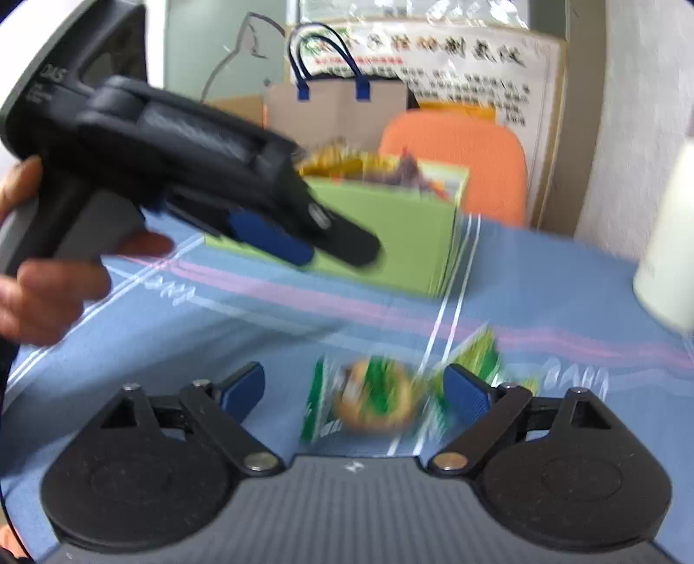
From where the picture was taken, pixel (510, 200) is about 65.1 cm away.
From where the picture was taken, pixel (596, 421) is about 6.6 cm away.
From where the picture was taken, pixel (270, 261) is about 34.4 cm away.
